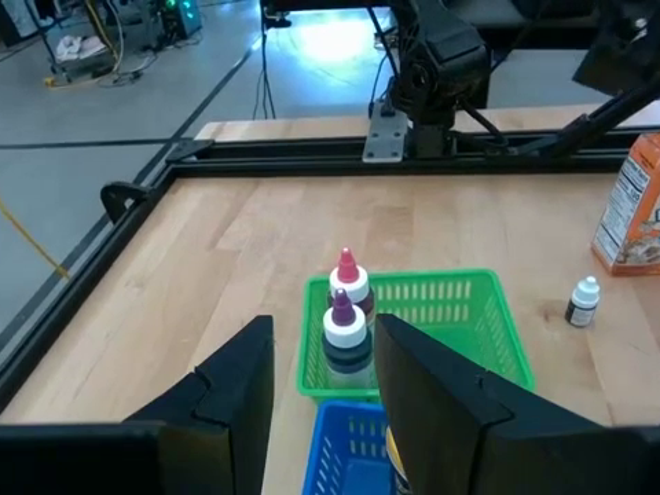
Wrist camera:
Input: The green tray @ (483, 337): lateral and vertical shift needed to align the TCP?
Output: Right by 14.9 cm, then down by 12.7 cm
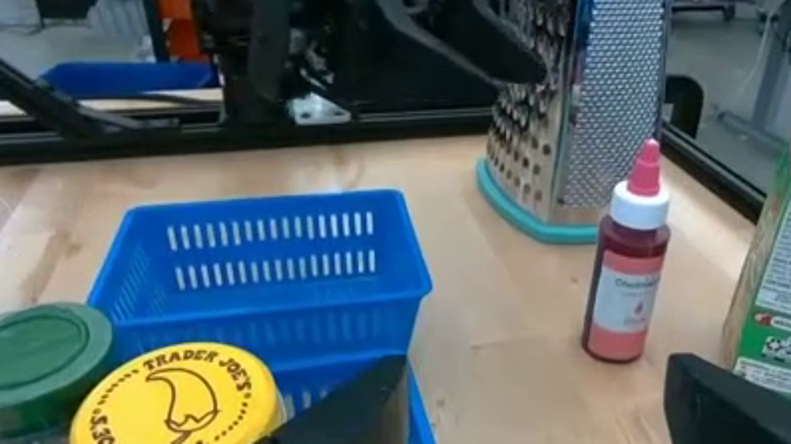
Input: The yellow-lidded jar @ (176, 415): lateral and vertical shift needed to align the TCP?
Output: Left by 8.5 cm, then down by 3.2 cm
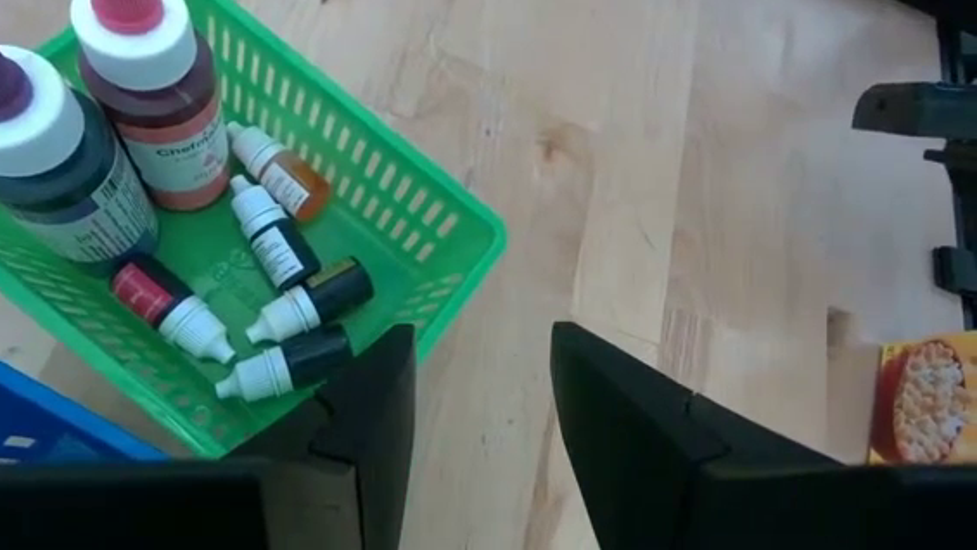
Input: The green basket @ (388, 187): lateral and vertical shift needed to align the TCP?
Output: Left by 2.5 cm, then up by 0.5 cm
